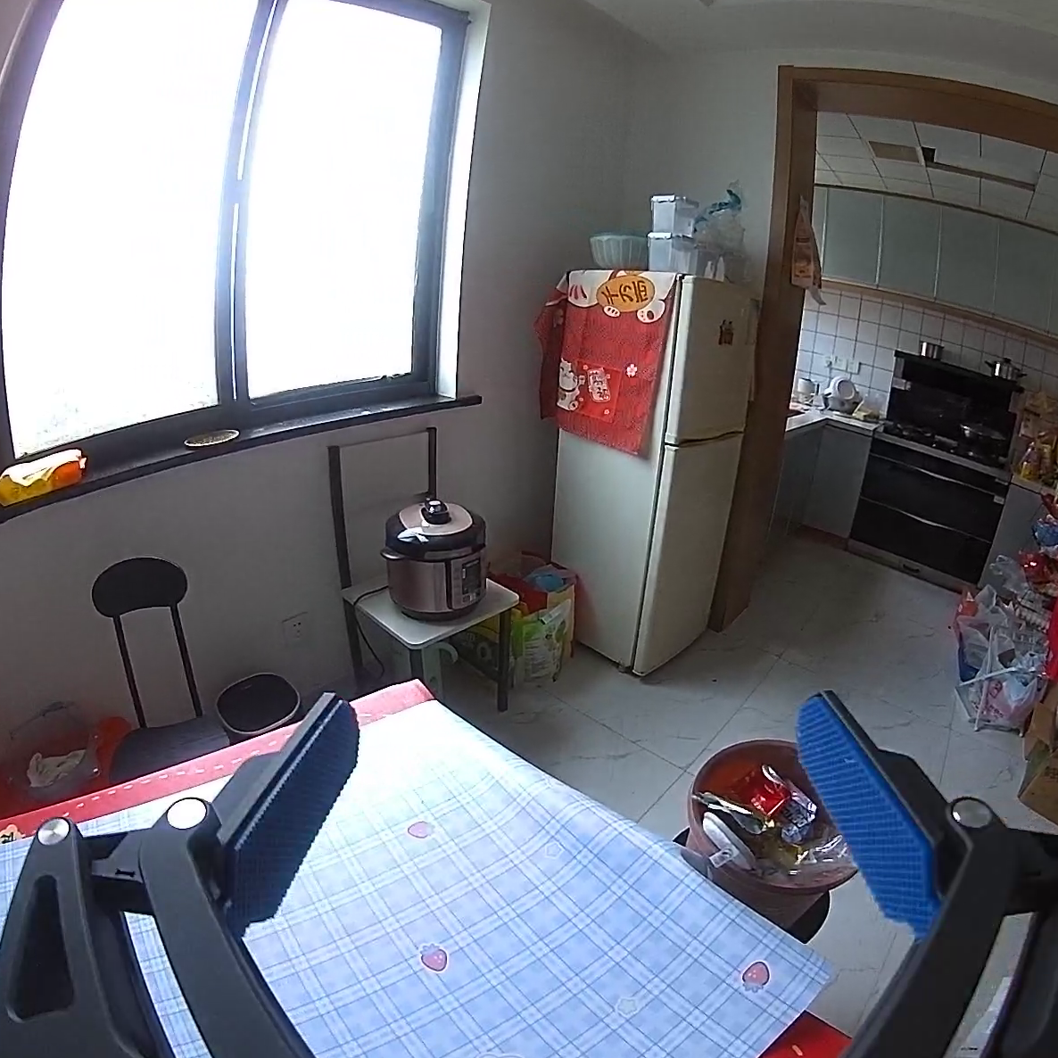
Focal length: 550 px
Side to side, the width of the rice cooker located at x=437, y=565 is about 26 cm.
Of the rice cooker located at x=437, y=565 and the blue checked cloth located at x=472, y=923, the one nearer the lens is the blue checked cloth.
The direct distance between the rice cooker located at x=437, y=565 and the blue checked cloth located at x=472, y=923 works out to 100 cm.
